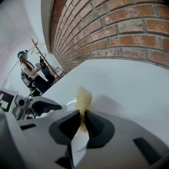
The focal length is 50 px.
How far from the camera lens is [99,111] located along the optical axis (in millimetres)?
115

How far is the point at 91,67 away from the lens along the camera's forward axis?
0.317 meters

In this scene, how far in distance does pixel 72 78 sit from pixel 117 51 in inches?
12.14

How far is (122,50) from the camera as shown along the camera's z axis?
198mm

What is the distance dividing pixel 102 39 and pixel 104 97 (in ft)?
1.042

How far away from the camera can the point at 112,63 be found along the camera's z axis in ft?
0.795

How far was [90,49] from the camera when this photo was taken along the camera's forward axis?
1.169 feet

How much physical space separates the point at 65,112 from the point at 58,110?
38 mm

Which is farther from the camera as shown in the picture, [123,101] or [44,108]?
[44,108]

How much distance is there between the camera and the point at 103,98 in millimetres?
136

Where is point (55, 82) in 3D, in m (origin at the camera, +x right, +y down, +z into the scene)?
(-1.381, -0.121, 2.200)

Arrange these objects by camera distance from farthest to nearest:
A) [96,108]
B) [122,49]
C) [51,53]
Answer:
[51,53] > [122,49] > [96,108]

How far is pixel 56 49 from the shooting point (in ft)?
3.204

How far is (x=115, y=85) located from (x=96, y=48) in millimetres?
310

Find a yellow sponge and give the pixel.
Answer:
(83, 98)

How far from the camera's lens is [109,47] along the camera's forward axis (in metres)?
0.239

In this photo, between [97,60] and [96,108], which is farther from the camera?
[97,60]

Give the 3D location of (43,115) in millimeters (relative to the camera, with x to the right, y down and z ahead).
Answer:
(-184, 142, 169)
